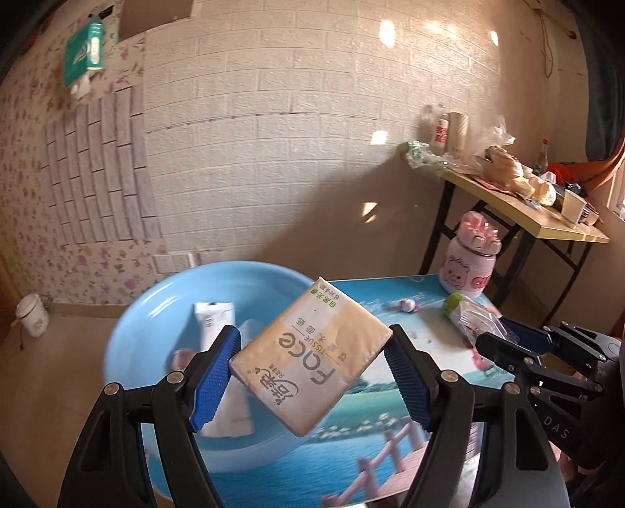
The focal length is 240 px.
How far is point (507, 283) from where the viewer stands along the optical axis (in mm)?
494

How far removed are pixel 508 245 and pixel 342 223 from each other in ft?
1.91

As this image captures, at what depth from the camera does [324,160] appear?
0.73 metres

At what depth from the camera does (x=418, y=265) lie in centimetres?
105.1

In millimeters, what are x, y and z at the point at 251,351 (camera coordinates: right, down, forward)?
(-26, 37, 96)

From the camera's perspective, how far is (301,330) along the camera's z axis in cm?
10.1

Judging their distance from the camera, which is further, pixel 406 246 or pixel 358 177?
pixel 406 246

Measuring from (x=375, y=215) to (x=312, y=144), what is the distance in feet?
1.18

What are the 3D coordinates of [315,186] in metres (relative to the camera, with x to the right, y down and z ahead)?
(0.011, -0.264, 0.780)

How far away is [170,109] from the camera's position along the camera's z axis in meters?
0.54

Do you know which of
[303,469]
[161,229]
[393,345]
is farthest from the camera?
[161,229]

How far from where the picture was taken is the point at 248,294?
0.31 m

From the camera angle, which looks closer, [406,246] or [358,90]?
[358,90]

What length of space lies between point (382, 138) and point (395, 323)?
638mm

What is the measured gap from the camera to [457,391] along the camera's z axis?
0.201 feet

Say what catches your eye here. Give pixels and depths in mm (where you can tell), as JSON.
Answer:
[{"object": "light blue basin", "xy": [137, 332], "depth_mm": 214}, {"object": "clear bag", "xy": [479, 316]}, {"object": "white pouch", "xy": [214, 318], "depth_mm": 278}]

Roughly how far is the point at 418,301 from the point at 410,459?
27.6cm

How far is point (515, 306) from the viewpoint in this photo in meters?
1.09
